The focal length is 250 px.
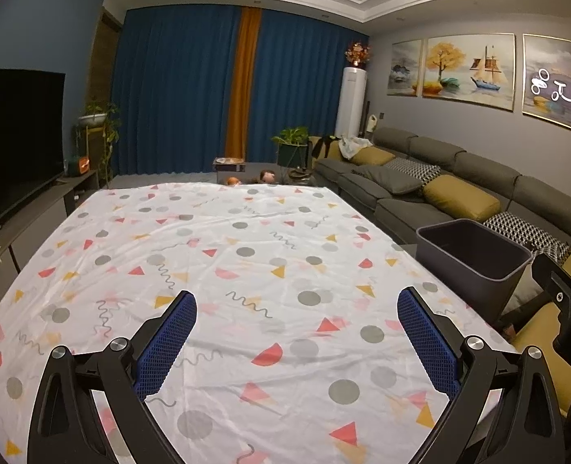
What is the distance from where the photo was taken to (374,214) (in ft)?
5.766

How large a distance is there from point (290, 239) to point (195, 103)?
3.091 meters

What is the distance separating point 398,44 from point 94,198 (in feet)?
11.863

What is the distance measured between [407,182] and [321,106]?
6.752ft

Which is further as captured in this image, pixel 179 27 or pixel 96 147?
pixel 179 27

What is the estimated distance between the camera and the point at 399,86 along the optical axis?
252.9 centimetres

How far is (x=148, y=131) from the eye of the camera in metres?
2.744

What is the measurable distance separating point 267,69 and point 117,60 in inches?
84.02

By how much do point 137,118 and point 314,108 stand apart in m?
2.488

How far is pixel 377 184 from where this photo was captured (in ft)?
6.514

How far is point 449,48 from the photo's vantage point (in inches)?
64.52

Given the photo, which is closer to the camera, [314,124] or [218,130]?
[218,130]

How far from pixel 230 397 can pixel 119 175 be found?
11.844 feet

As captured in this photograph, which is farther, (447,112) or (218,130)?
(218,130)

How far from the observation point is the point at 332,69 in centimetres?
303.6

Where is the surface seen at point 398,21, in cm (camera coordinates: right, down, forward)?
(141.4, -268.8, 206.9)

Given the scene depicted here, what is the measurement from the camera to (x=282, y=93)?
9.989ft

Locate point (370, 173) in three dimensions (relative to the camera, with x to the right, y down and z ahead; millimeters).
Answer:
(762, -525, 2103)

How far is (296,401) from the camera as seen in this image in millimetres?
195

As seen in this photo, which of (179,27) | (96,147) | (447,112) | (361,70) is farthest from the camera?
(361,70)

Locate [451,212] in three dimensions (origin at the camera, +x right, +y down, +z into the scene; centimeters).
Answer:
(122.6, -13.5, 154.5)

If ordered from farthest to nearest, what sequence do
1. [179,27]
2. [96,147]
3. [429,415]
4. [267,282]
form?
[179,27]
[96,147]
[267,282]
[429,415]

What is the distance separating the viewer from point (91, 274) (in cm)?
30.1
